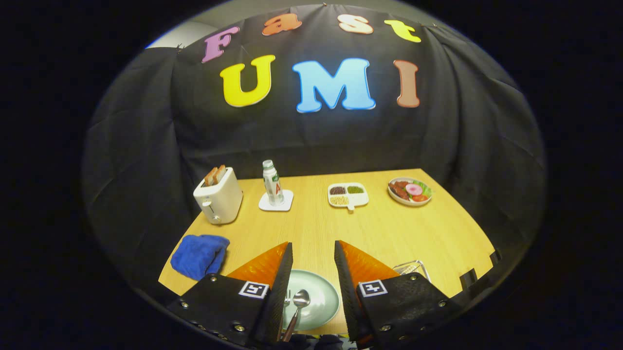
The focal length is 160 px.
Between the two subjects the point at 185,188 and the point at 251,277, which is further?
the point at 185,188

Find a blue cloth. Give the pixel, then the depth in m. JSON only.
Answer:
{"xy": [200, 255], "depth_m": 0.295}

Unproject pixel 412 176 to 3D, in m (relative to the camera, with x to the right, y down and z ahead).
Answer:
(0.546, -0.031, 0.790)

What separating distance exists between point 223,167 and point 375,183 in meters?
0.681

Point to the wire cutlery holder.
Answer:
(412,269)

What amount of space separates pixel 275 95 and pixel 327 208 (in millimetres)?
622

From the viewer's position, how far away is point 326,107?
66.8 cm

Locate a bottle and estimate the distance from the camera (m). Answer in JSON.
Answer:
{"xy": [273, 183], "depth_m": 0.540}

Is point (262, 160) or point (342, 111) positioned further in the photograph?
point (262, 160)

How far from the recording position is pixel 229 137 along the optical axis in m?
0.708

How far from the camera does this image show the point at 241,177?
818 mm

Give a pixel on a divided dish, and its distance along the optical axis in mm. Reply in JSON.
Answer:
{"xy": [347, 195], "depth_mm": 639}

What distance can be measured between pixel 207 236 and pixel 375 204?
63.2 centimetres

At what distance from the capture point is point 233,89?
1.920 ft

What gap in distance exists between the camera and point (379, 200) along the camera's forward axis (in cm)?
61.7

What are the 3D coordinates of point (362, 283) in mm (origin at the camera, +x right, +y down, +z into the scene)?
(26, 63, 67)

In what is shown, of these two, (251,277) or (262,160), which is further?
(262,160)

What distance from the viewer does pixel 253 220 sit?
0.523 meters

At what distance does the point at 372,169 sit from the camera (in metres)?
0.846

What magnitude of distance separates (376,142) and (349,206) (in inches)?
17.20

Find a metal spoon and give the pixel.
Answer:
(298, 304)

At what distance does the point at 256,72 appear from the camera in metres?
0.555

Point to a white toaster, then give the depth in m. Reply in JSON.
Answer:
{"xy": [217, 196], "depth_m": 0.438}
